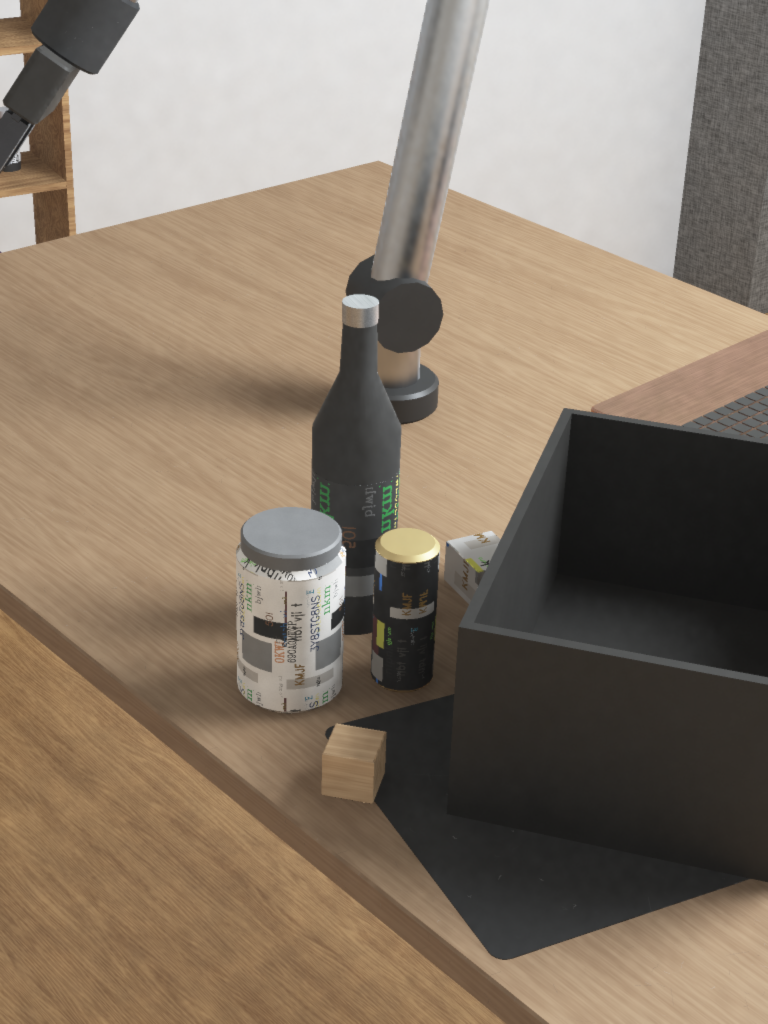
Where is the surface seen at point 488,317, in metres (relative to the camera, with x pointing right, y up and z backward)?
(0.129, 0.241, -2.201)

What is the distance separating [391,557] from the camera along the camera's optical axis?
1.431 metres

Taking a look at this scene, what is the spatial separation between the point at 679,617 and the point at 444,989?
3.484ft

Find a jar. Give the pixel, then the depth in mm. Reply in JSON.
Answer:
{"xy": [290, 609], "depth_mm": 1407}

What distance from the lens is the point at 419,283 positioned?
6.118ft

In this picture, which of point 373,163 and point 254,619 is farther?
point 373,163

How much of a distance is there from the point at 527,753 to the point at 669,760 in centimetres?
10.4

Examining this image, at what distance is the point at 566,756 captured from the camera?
1.299m

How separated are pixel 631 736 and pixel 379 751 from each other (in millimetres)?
201

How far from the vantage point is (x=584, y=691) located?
126.8cm

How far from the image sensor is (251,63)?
12.613 feet

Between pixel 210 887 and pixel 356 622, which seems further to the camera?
pixel 210 887

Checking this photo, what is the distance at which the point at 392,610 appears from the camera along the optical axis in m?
1.453

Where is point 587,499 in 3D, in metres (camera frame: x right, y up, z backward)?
(0.185, 0.011, -1.618)

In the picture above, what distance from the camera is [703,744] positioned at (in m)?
1.260

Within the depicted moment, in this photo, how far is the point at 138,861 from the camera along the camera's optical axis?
269.4 centimetres

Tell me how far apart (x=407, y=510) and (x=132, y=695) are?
39.8 centimetres

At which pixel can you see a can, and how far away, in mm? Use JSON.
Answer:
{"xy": [404, 609], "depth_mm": 1449}

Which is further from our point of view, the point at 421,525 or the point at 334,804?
the point at 421,525
